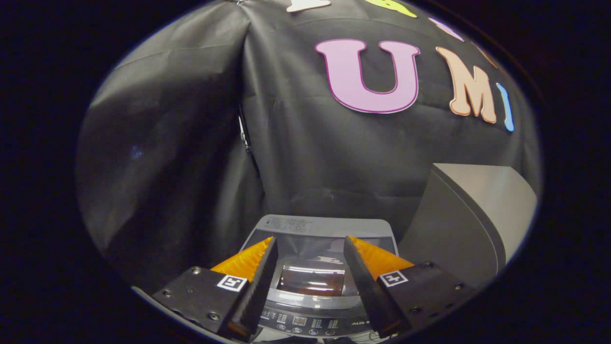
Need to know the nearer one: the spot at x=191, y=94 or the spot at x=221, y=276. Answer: The spot at x=221, y=276, it seems.
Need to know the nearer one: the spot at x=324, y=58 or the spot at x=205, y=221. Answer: The spot at x=324, y=58, it seems.
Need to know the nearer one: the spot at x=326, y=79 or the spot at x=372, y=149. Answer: The spot at x=326, y=79, it seems.
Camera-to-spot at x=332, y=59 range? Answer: Maybe 20.2 cm.
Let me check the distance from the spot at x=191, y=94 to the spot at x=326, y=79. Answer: 24.8 cm
